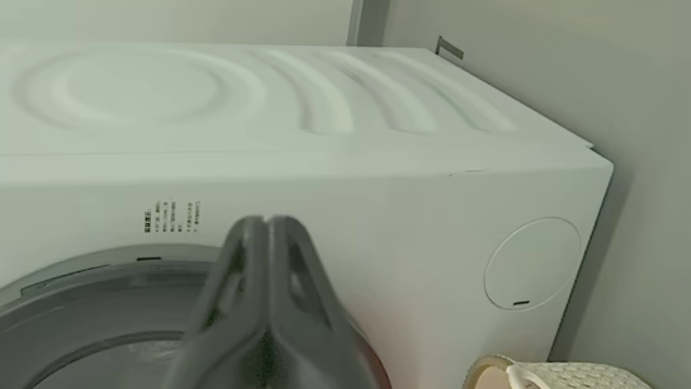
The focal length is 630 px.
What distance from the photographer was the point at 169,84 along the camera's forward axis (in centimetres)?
69.4

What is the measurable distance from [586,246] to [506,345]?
12.4 cm

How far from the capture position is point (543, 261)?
611mm

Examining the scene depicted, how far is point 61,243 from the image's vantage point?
50.0 centimetres

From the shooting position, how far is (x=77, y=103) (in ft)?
1.987

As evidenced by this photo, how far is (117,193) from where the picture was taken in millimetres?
487

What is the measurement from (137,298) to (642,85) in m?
0.466

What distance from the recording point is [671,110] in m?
0.548

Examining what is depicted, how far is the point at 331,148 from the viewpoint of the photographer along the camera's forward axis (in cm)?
56.9

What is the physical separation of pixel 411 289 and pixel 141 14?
704 mm

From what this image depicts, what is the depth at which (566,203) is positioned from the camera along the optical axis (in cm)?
59.0

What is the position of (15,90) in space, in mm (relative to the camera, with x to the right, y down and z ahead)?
(-351, -114, 622)

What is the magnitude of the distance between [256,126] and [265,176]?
11.3 cm

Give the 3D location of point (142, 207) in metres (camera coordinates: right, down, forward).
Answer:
(-0.168, 0.009, 0.497)

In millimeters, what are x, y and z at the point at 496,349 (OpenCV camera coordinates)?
(149, 155, 645)

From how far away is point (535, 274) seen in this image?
0.616 metres
